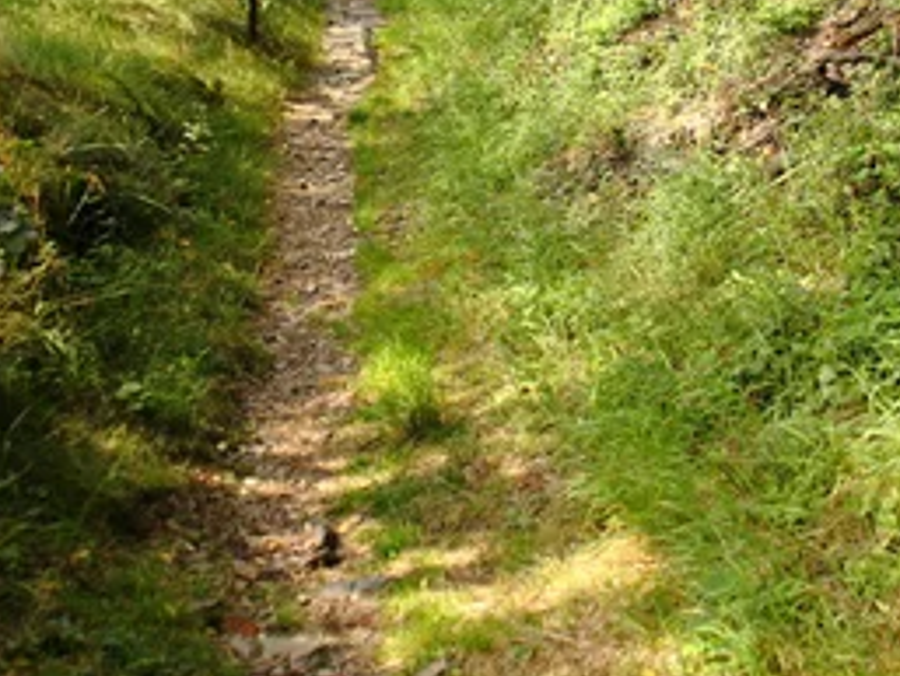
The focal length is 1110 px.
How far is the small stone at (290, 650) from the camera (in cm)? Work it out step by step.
Edge pixels: (257, 650), (331, 647)
Physical size: about 34.6 cm
Apparent size = sqrt((331 - 257)^2 + (650 - 647)^2) = 74 px
Depth = focal length * physical size / apparent size = 1110 * 34.6 / 74 = 519.0 cm
